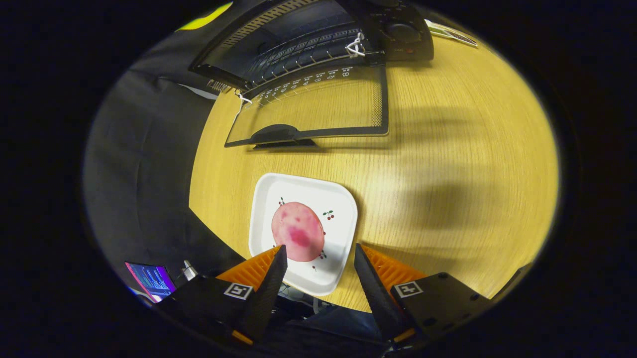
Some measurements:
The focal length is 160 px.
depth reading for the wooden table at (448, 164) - 112 mm.
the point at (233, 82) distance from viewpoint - 218 mm.
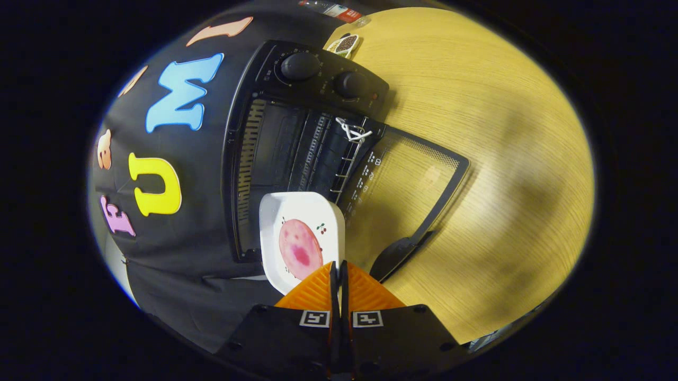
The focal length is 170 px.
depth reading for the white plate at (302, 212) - 185 mm.
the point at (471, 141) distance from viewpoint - 127 mm.
